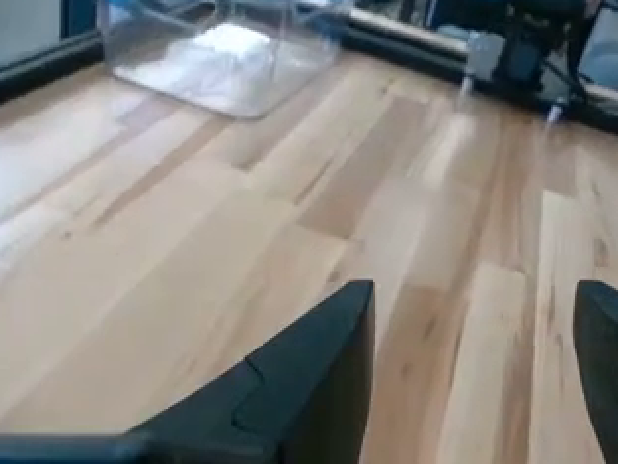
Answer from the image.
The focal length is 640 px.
> Looking at this photo, what's the depth of the basket at (216, 28)? Report lengths in mm.
517
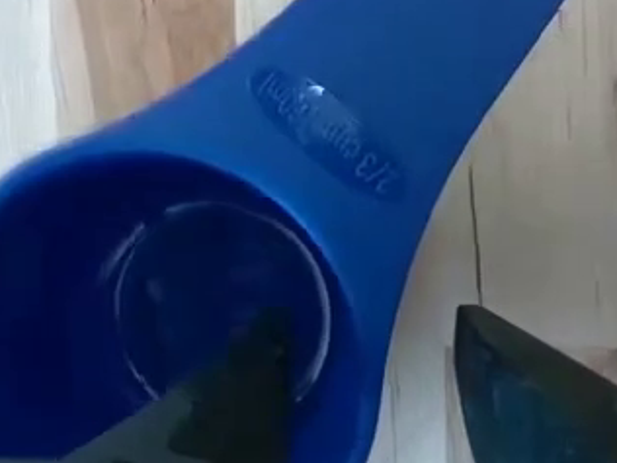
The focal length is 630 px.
> Looking at this photo, what's the depth of the purple measuring cup at (149, 282)? Report lengths in mm.
140
